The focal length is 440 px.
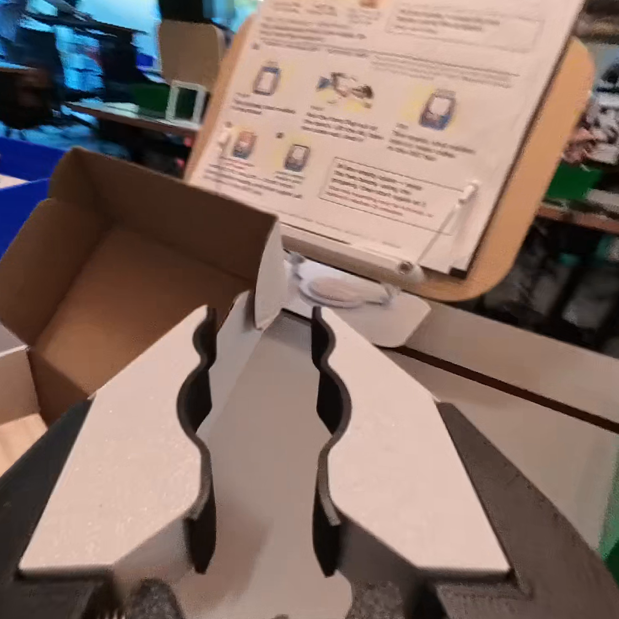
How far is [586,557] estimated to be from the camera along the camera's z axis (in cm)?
6.6

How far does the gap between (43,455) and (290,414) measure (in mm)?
287

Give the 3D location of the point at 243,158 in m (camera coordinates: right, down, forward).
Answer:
(-0.072, -0.154, 0.471)

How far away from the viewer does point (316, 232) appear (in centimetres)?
43.7

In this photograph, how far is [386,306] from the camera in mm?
574

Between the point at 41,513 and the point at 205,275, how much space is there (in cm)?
20.1

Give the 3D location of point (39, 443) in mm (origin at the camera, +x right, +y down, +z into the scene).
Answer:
(-50, 25, 75)

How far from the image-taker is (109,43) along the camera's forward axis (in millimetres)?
4344

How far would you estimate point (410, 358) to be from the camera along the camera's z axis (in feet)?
1.551

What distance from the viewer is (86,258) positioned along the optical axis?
283 millimetres

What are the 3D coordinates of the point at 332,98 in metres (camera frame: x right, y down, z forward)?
(0.017, -0.201, 0.453)

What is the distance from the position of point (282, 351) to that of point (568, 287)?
67.96 inches

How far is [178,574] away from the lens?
0.225ft

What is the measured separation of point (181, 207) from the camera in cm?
23.2

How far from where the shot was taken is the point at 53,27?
4.446 m
